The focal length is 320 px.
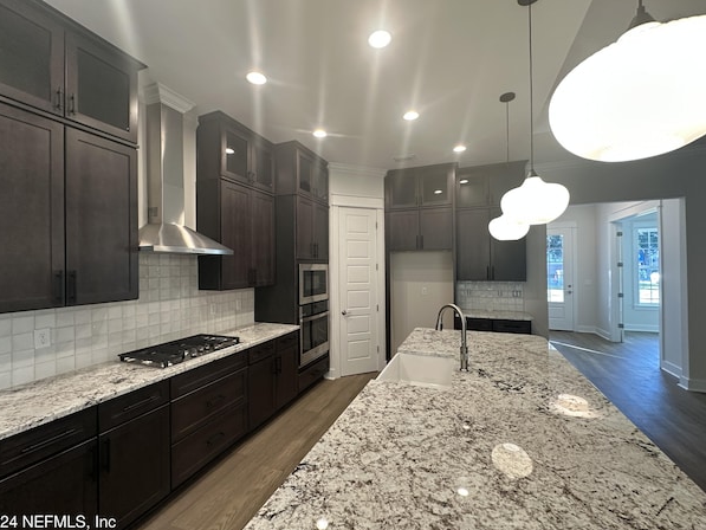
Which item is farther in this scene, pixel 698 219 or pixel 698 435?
pixel 698 219

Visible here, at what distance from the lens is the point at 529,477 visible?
87 cm

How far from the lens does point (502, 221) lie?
8.01 ft

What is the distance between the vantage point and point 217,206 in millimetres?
2738

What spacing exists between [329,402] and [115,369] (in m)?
2.14

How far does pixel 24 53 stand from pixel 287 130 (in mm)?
1926

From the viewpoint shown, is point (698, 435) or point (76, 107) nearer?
point (76, 107)

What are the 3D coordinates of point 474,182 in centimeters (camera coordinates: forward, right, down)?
(442, 169, -115)

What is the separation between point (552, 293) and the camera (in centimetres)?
713

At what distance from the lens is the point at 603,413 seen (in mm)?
1256

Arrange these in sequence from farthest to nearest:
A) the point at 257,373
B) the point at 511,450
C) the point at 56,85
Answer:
the point at 257,373 → the point at 56,85 → the point at 511,450

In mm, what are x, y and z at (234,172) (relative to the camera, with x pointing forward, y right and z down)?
(2927, -1111, -871)

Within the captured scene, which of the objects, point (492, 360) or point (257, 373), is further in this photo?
point (257, 373)

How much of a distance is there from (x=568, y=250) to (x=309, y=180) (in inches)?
241

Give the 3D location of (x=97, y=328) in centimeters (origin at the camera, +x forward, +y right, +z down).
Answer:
(207, -170, 42)

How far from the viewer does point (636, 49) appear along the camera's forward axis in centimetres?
61

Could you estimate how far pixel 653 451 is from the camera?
3.25ft

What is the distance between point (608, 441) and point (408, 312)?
3.80 metres

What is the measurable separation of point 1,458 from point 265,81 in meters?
2.47

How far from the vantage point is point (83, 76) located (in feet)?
5.82

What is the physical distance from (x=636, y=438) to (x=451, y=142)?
10.4 feet

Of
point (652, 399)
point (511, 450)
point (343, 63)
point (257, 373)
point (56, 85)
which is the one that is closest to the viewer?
point (511, 450)

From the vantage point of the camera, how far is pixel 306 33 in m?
1.81
